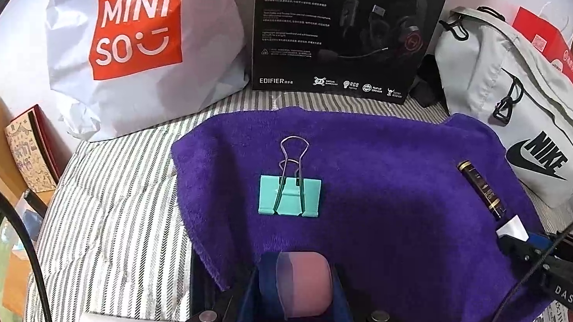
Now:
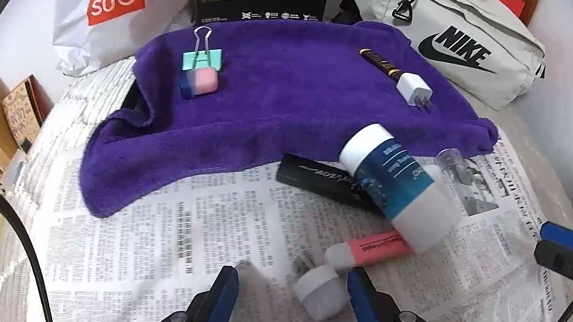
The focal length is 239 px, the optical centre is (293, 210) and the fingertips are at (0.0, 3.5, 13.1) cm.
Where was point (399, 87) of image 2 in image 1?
[501, 235]
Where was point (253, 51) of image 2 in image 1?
[347, 161]
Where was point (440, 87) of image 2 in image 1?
[529, 212]
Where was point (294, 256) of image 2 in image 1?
out of view
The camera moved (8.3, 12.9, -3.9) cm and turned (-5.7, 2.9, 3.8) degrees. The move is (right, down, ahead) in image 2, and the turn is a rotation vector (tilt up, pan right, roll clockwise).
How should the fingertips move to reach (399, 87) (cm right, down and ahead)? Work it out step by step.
Match in image 1: (501, 235)
Lens distortion: too large to triangulate
Estimated depth ≈ 22.1 cm
Right of the camera ≈ 11.8 cm
Down from the camera ≈ -13.7 cm
Offset = (right, down, depth) − fingertips = (11.8, -13.7, 22.1) − (0.0, 3.5, 13.1) = (11.8, -17.2, 9.0) cm
If I closed now, would that point be between the fingertips? no
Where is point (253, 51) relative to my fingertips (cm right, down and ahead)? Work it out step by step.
Match in image 1: (347, 161)
Lens distortion: too large to triangulate
Estimated depth ≈ 23.6 cm
Right of the camera ≈ -4.8 cm
Down from the camera ≈ -19.1 cm
Offset = (right, down, depth) − fingertips = (-4.8, -19.1, 23.6) − (0.0, 3.5, 13.1) = (-4.8, -22.6, 10.5) cm
If I closed now, would that point be between the fingertips? no
